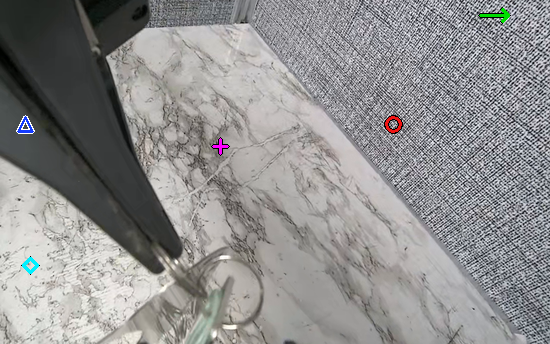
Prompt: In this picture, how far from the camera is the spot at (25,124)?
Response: roughly 68 millimetres

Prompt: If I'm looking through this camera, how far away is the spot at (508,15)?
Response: roughly 513 millimetres

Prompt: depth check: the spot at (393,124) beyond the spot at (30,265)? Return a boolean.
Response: true

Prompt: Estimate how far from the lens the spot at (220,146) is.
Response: roughly 556 millimetres

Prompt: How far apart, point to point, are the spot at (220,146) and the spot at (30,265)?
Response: roughly 314 millimetres

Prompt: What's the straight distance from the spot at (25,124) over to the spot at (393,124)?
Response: roughly 662 millimetres

